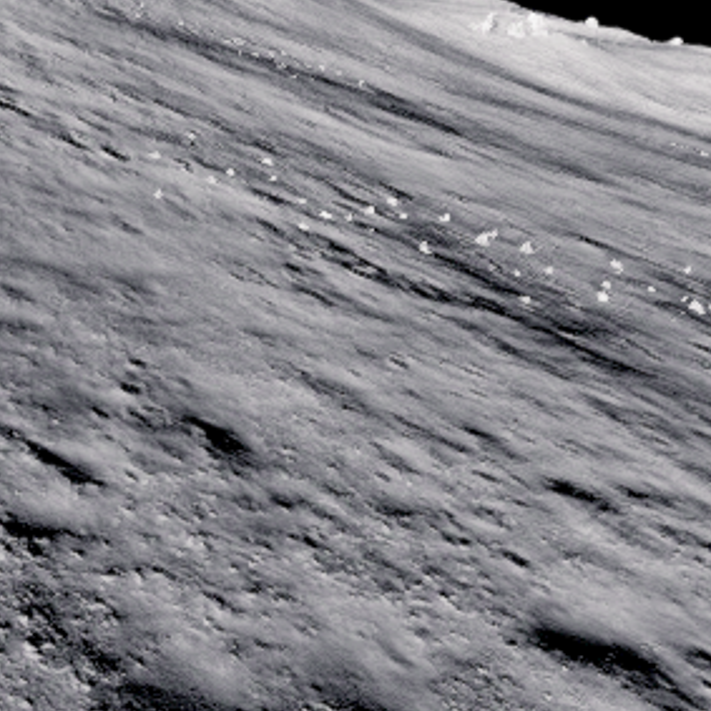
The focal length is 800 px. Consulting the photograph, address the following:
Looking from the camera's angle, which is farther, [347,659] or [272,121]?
[272,121]

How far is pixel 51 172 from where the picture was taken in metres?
15.8

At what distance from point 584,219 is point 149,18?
24.4 meters

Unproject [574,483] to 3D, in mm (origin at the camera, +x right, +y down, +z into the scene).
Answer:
(2917, 1750, 11412)

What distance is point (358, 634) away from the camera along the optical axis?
7.39 metres

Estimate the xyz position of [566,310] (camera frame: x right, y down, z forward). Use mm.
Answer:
(4564, -1008, 18520)

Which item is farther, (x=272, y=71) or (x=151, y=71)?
(x=272, y=71)

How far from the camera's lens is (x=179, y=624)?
6.71 m

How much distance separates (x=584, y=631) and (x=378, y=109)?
102 ft

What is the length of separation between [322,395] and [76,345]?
135 inches

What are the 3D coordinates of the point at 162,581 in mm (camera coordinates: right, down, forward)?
(-1766, 2035, 7072)

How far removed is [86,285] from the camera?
11929 mm

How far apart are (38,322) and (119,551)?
448 centimetres

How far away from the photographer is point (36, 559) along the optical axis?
22.2 feet

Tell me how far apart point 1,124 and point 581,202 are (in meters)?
21.4

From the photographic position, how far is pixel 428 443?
1107cm

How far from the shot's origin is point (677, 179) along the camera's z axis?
45.7 m

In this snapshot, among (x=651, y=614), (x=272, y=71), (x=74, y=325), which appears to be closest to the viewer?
(x=651, y=614)

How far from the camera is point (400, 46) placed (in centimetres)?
6426

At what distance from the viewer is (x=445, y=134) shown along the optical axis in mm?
35987

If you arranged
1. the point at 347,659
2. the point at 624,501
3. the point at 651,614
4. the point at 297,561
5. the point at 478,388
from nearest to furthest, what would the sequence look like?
the point at 347,659 < the point at 297,561 < the point at 651,614 < the point at 624,501 < the point at 478,388

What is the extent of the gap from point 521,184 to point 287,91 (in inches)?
405

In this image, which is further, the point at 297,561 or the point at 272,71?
the point at 272,71
